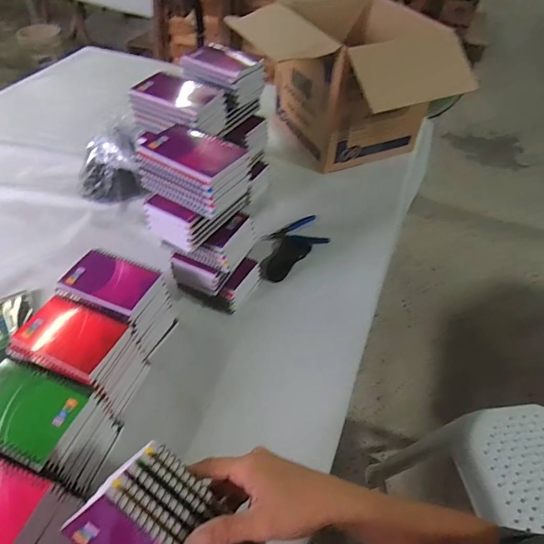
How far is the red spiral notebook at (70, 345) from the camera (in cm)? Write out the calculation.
Endpoints: (7, 353), (133, 343)
True size ≈ 17.0 cm
Size in the image = √((133 - 7)² + (353 - 343)²) = 126 px
Focal length ≈ 390 px
Depth = focal length × true size / size in the image = 390 × 17.0 / 126 = 52.6 cm
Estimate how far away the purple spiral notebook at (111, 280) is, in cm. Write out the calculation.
Endpoints: (77, 262), (168, 294)
True size ≈ 14.5 cm
Size in the image = √((168 - 77)² + (294 - 262)²) = 96 px
Depth = focal length × true size / size in the image = 390 × 14.5 / 96 = 58.9 cm
